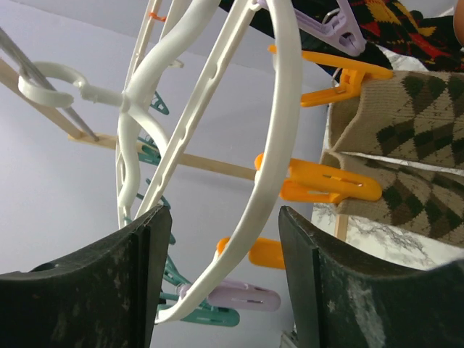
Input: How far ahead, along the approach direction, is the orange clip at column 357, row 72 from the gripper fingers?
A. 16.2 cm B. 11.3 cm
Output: B
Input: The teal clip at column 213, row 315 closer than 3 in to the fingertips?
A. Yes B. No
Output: B
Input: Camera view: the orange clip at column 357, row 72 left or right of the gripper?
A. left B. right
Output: B
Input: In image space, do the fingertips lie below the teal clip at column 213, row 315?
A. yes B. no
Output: B
